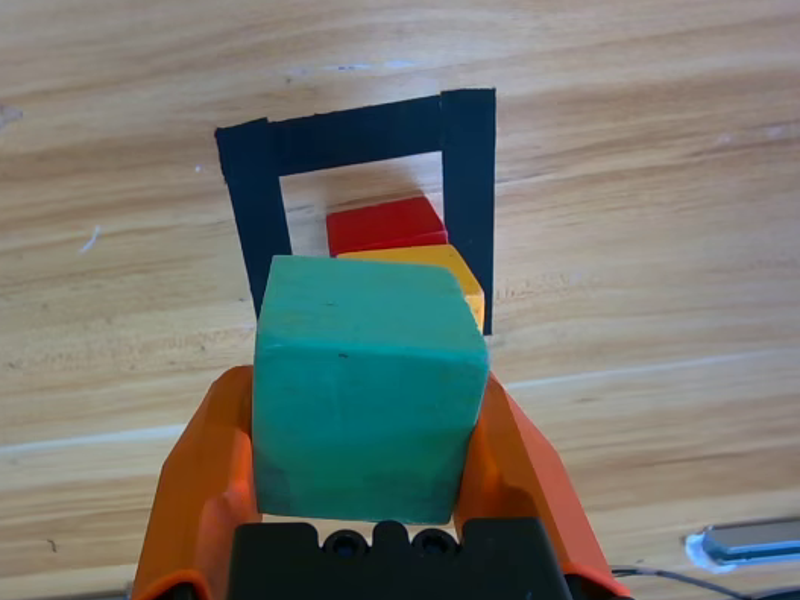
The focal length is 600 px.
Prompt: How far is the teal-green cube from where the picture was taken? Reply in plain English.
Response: The depth of the teal-green cube is 10.1 cm.

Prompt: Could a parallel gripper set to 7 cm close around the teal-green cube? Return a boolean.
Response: True

